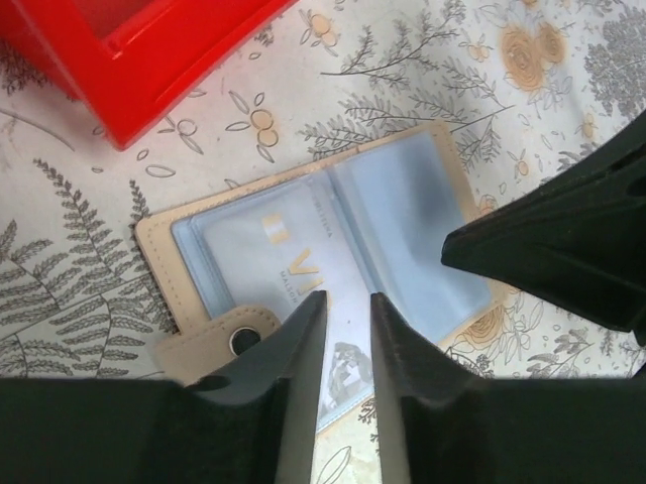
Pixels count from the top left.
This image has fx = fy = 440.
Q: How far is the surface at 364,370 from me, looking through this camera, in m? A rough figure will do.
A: 0.18
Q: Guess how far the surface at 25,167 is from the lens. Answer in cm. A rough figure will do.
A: 15
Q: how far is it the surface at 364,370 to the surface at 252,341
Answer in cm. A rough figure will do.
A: 5
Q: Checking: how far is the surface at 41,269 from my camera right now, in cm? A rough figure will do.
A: 14
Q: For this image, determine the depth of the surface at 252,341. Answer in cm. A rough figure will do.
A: 16
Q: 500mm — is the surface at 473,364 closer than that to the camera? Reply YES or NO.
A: YES.
